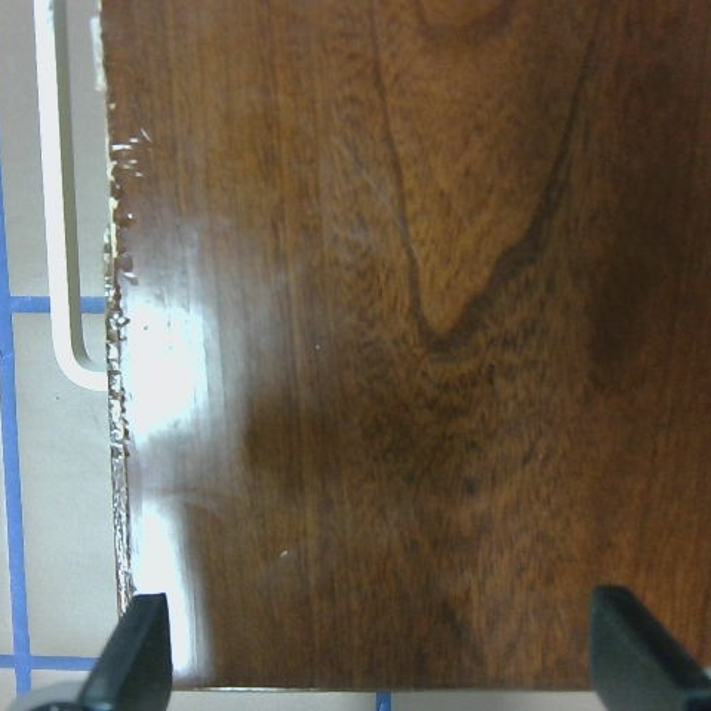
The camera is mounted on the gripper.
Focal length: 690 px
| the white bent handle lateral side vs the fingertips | left |
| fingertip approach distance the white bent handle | 11.2 centimeters |
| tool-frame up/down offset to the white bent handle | 4.3 centimeters up |
